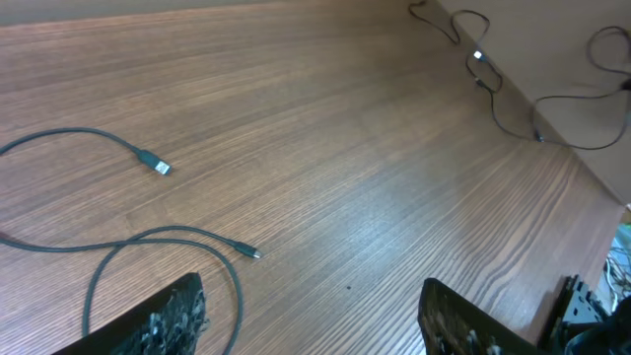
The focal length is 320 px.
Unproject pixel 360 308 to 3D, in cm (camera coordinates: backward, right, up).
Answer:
(-39.3, 5.5, -16.0)

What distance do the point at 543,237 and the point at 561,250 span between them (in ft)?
0.152

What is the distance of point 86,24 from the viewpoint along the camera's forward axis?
0.423 meters

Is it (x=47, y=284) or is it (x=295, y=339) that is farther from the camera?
(x=295, y=339)

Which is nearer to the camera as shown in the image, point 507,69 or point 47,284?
point 47,284

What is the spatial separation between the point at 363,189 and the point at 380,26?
0.446 metres

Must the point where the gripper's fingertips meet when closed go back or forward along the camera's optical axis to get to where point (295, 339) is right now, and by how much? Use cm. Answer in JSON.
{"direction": "forward", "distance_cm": 25.1}

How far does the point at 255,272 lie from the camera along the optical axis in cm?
36.3

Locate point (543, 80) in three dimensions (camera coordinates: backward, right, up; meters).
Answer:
(-0.827, 0.596, 0.257)

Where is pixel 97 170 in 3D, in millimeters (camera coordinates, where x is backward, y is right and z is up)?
(-346, -239, 9)

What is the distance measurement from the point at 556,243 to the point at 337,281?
0.493 meters

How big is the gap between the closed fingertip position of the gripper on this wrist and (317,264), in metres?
0.311

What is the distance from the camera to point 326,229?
0.426m

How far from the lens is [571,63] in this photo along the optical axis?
30.44 inches

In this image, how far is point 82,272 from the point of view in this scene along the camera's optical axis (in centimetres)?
29.8

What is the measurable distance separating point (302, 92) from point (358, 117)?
107 millimetres

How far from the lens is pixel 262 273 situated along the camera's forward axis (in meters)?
0.366

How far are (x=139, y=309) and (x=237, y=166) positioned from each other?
0.355m

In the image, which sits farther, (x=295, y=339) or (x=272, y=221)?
(x=272, y=221)

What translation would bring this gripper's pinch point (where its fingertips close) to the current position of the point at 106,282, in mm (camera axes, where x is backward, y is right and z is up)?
(-207, -199, -66)

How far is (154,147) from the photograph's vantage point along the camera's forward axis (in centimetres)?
38.3

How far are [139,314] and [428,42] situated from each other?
86.4 centimetres

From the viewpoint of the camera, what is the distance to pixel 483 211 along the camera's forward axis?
571mm

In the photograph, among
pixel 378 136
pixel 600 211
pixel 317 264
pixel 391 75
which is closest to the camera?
pixel 317 264

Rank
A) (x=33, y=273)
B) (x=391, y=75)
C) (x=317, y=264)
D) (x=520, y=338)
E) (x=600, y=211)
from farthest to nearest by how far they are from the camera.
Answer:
(x=600, y=211), (x=391, y=75), (x=317, y=264), (x=33, y=273), (x=520, y=338)

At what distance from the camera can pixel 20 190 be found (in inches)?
12.17

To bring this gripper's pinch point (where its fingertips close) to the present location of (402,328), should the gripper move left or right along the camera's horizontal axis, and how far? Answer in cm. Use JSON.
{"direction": "right", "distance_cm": 11.1}
